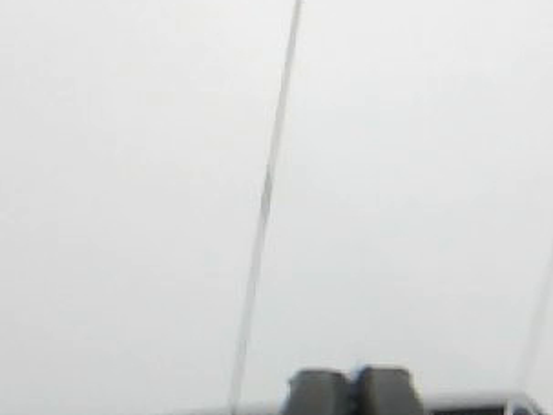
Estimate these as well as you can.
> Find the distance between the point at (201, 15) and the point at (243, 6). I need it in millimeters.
41 mm
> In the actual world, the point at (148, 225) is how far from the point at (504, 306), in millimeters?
474 mm
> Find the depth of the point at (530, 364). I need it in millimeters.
1159 mm
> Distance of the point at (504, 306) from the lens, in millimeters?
1118 mm
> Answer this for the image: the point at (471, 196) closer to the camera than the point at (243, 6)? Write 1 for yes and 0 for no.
0
